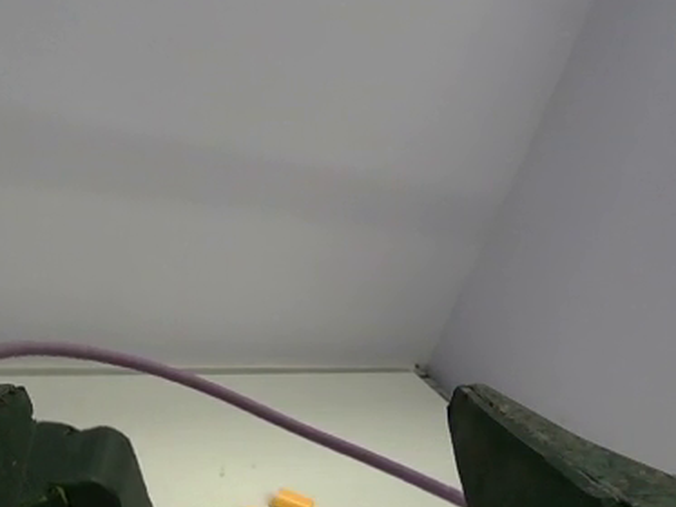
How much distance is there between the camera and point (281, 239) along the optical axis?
95.1cm

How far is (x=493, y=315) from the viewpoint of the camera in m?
1.15

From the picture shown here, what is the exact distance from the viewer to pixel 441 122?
1010 millimetres

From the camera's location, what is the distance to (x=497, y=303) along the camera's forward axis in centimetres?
114.2

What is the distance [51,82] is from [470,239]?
685 mm

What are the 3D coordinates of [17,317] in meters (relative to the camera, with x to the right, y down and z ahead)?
(-0.373, 0.074, 0.788)

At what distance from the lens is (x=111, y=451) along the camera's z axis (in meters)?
0.25

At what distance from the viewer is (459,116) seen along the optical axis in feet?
3.36

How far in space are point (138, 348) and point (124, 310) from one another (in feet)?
0.21

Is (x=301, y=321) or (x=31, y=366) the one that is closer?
(x=31, y=366)

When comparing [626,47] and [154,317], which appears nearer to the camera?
[154,317]

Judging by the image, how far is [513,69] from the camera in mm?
1038

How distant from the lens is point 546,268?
1075 millimetres

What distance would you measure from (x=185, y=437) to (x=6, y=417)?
26.37 inches

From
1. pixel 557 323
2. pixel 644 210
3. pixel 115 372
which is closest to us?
pixel 115 372

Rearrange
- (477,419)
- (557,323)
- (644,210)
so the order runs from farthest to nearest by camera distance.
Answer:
(557,323) → (644,210) → (477,419)

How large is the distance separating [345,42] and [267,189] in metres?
0.20

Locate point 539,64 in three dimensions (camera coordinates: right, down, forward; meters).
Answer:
(0.280, -0.264, 1.060)

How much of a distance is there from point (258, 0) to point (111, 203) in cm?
27.4

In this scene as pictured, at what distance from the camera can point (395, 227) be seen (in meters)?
1.05

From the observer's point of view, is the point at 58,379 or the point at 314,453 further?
the point at 314,453

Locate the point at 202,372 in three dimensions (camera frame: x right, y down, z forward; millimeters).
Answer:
(-188, 164, 957)

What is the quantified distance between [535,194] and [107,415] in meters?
0.70
